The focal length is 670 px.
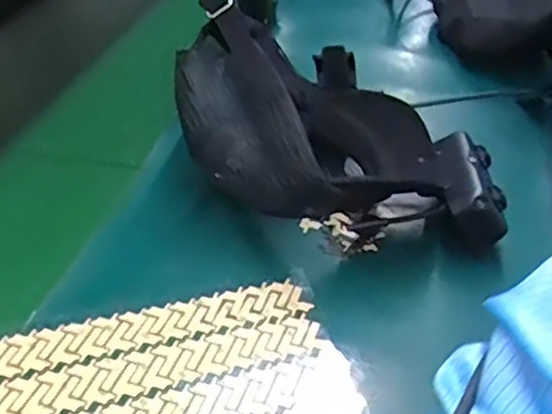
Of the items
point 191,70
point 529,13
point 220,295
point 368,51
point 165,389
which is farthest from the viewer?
point 368,51

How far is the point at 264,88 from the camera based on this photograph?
476 mm

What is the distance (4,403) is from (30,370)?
0.025 metres

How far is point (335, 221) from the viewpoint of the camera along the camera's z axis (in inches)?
20.26

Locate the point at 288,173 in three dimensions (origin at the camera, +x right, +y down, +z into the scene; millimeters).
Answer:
(8, -22, 439)

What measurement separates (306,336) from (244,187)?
11.3 cm

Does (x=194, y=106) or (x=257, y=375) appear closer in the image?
(x=257, y=375)

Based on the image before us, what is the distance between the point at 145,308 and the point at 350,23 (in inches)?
19.86

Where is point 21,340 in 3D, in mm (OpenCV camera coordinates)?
(-158, 83, 421)

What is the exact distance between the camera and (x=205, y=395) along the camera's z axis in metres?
0.393

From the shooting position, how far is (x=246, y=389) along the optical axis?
397mm

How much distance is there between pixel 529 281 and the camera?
0.903ft

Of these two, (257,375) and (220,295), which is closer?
(257,375)

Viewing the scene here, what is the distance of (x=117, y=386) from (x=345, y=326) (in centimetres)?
14.7

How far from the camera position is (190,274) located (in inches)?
18.39

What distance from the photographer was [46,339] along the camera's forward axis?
423mm

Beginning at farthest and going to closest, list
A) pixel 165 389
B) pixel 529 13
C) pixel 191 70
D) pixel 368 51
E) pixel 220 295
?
1. pixel 368 51
2. pixel 529 13
3. pixel 191 70
4. pixel 220 295
5. pixel 165 389

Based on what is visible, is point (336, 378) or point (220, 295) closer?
point (336, 378)

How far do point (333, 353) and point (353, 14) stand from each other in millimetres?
531

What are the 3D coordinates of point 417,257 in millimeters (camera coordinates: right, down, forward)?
(104, 37, 487)

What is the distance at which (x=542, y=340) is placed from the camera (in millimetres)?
245

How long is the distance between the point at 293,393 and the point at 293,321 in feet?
0.184

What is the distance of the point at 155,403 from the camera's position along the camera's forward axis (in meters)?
0.389
